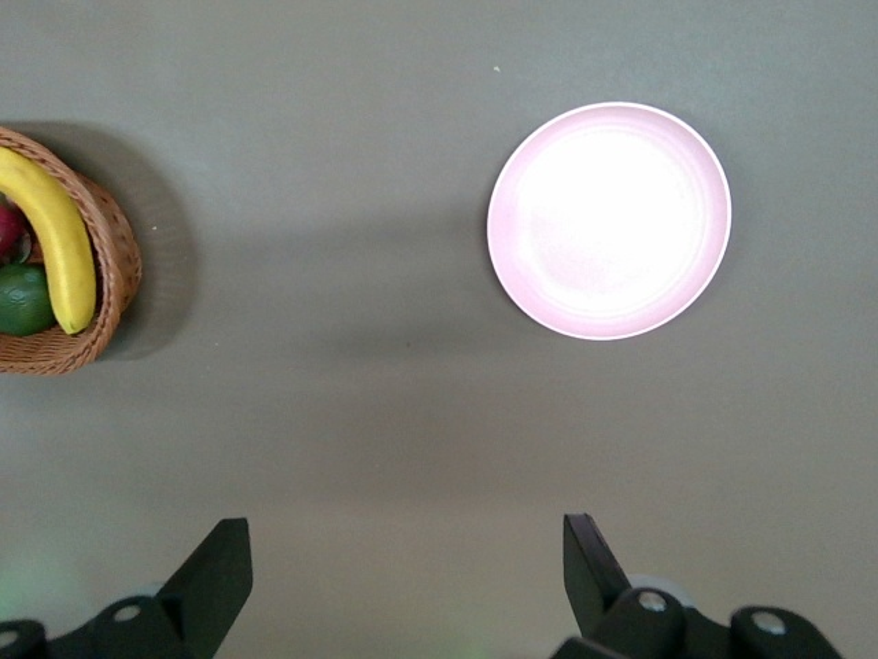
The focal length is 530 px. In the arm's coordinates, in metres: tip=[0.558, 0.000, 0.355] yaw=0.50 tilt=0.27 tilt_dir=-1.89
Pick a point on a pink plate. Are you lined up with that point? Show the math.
Pink plate: pixel (611, 209)
Going straight down, the gripper lands at: (502, 283)
Gap right in the picture: about 0.092 m
Gap up in the picture: about 0.069 m
Picture right, in the arm's axes = (cos(yaw), sin(yaw)) = (cos(0.50), sin(0.50)) = (0.878, 0.479)
Picture up, in the arm's axes = (-sin(yaw), cos(yaw)) = (-0.479, 0.878)
Move = gap right * picture right + gap up * picture up = 0.092 * (0.878, 0.479) + 0.069 * (-0.479, 0.878) = (0.048, 0.105) m
Goal = tip + move = (0.558, 0.000) + (0.048, 0.105) = (0.606, 0.105) m
Length of the move = sqrt(0.048^2 + 0.105^2) = 0.115 m
Lined up (within 0.02 m)? 0.115 >= 0.02, so no
